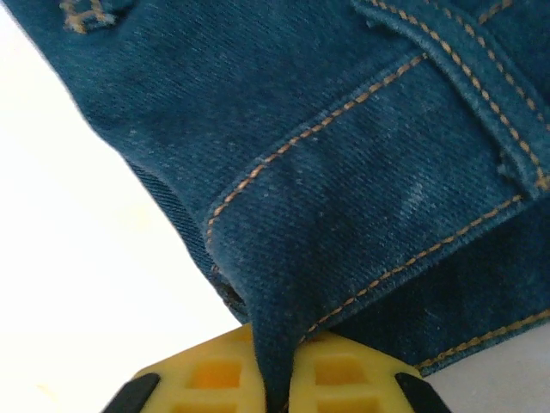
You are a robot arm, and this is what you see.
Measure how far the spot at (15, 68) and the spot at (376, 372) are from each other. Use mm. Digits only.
176
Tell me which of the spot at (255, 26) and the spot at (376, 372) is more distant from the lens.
spot at (255, 26)
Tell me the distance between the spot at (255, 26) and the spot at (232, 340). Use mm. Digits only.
83
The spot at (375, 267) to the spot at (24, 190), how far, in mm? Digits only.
145
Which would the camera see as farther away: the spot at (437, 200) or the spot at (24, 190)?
spot at (24, 190)
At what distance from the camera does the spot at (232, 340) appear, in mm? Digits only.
77
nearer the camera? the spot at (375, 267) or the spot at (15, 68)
spot at (375, 267)
